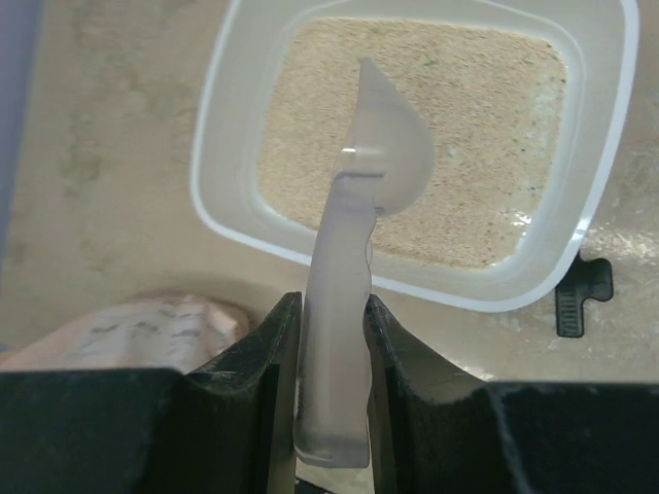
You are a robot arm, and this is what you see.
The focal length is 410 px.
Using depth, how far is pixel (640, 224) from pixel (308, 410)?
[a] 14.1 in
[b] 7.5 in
[a] 14.1 in

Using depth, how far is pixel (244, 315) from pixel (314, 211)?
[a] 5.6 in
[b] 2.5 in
[a] 5.6 in

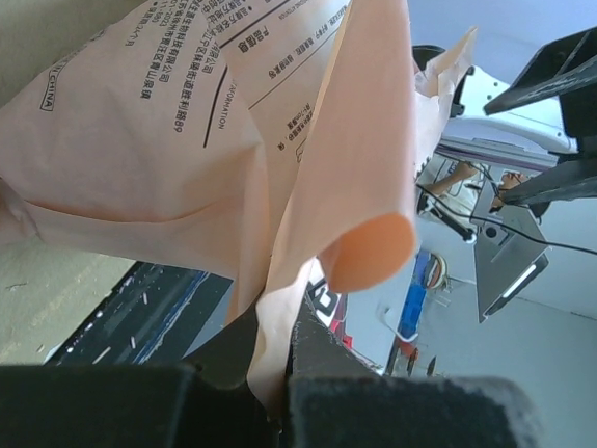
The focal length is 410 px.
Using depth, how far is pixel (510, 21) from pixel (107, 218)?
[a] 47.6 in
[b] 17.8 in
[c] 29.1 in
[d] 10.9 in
[c] 29.1 in

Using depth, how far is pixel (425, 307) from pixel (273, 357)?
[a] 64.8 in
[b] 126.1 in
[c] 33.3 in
[b] 126.1 in

